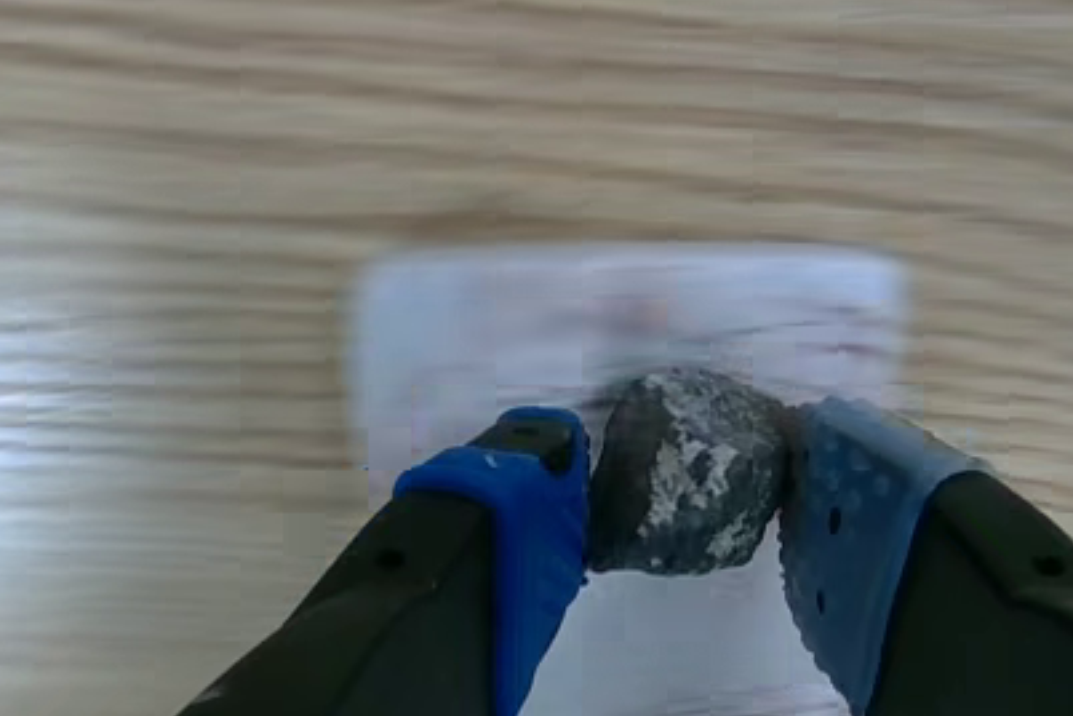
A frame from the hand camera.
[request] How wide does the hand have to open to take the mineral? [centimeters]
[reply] 2.3 cm
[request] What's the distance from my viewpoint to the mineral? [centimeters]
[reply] 12.3 cm
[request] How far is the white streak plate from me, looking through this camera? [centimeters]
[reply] 11.6 cm
